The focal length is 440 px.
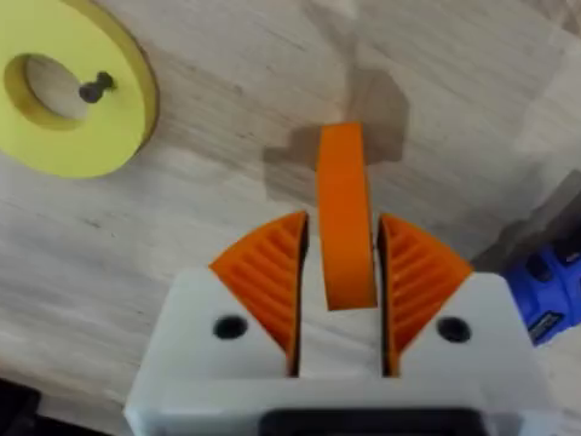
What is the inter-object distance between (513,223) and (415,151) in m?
0.076

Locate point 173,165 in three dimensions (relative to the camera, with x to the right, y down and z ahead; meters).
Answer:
(-0.063, -0.029, 0.246)

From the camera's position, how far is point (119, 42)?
199 mm

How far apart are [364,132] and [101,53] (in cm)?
12.6

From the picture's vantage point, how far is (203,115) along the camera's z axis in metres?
0.228

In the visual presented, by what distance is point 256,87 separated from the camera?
217 millimetres

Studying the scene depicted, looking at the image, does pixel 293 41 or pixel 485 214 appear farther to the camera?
pixel 485 214

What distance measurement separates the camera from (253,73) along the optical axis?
0.699 feet

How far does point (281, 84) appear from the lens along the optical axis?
215 mm

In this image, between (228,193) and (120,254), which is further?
(120,254)

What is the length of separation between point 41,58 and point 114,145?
0.164 ft

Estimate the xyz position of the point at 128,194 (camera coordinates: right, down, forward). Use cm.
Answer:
(-9.1, -1.4, 26.0)

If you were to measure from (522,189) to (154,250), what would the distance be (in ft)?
0.721

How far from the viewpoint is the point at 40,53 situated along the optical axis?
204 millimetres

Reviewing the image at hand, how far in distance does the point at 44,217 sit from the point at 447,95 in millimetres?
239

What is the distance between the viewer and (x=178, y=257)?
284mm

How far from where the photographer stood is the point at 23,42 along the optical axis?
0.200m

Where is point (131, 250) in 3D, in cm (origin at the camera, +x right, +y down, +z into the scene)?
(-9.8, 2.0, 28.4)

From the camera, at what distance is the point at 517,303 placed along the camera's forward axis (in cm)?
23.3

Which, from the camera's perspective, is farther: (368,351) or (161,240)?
(368,351)

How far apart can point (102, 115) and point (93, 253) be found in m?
0.107

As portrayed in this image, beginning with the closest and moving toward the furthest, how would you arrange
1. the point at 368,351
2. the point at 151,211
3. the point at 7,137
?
1. the point at 7,137
2. the point at 151,211
3. the point at 368,351

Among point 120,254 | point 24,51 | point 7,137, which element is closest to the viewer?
point 24,51
